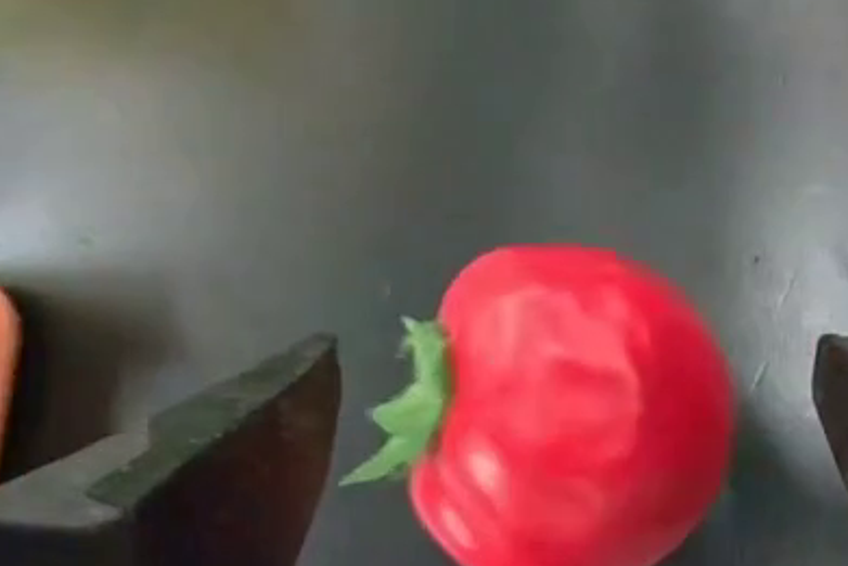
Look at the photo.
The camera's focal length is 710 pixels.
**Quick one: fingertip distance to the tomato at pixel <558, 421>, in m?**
0.013

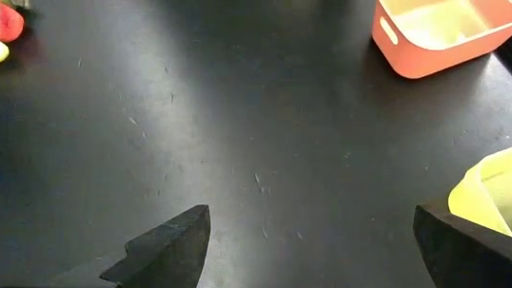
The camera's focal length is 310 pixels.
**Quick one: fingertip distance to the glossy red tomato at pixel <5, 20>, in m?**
0.430

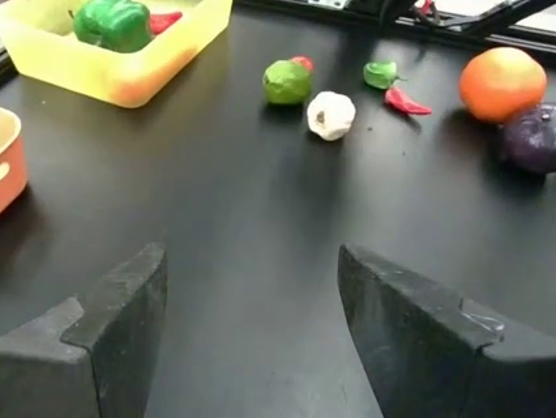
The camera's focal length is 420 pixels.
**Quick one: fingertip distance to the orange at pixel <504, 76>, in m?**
0.412

